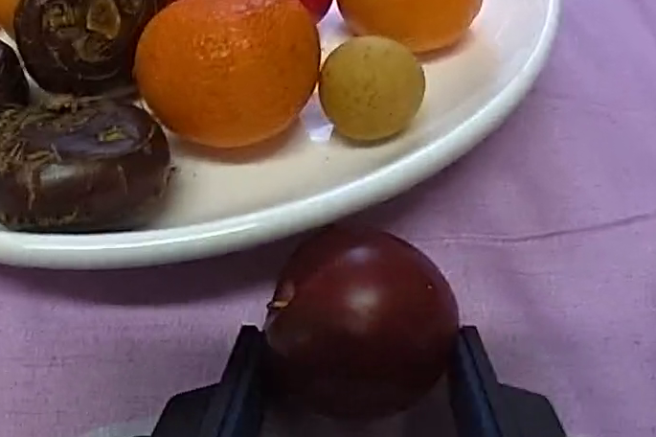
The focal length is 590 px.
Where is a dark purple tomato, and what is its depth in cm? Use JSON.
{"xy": [363, 322], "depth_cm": 10.4}
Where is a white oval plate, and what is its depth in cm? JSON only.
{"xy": [519, 68], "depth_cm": 13.7}
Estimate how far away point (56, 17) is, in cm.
12.3
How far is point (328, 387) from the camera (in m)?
0.106
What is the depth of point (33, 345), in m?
0.120
